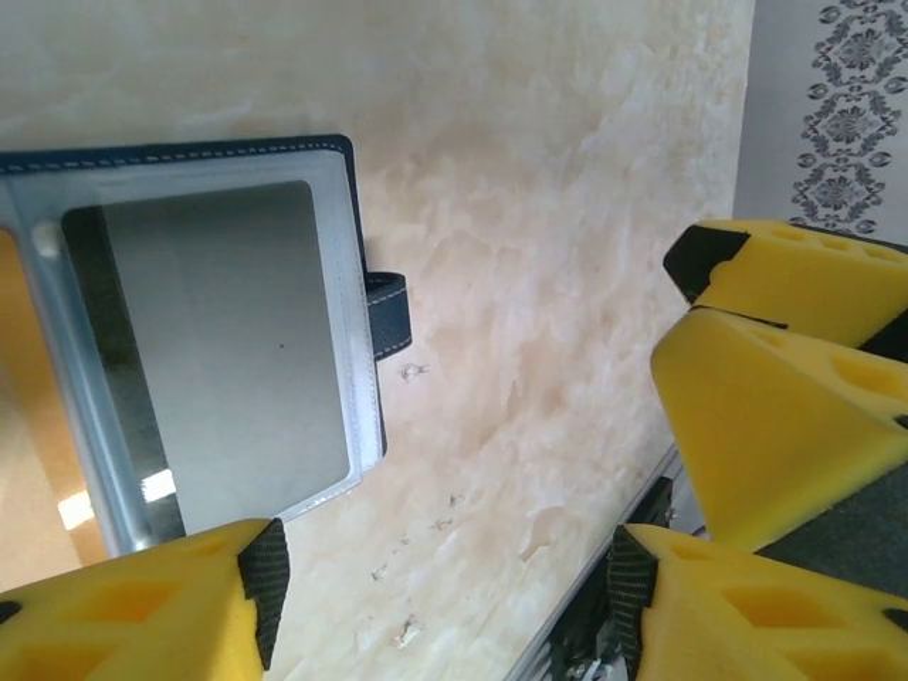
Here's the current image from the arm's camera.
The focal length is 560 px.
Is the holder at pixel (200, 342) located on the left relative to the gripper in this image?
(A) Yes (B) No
(A)
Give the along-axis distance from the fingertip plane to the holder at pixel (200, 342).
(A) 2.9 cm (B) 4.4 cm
(B)
